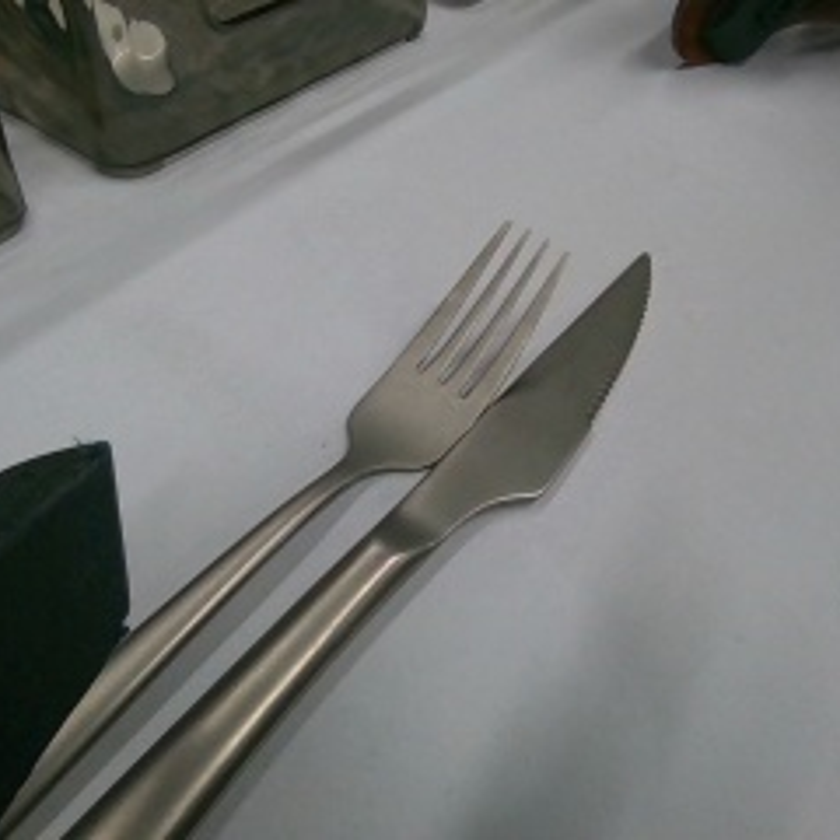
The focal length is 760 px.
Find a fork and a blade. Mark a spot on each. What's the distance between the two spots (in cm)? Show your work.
Fork: at (435, 390), depth: about 17.2 cm
Blade: at (502, 463), depth: about 15.8 cm
Gap in the image plane: about 2.1 cm
Depth gap = 17.2 - 15.8 = 1.4 cm
Straight-line distance = sqrt(gap in the image plane^2 + depth gap^2) = sqrt(2.1^2 + 1.4^2) = 2.5 cm
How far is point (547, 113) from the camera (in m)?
0.26
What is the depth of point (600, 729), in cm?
12.7
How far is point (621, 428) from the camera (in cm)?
17.2
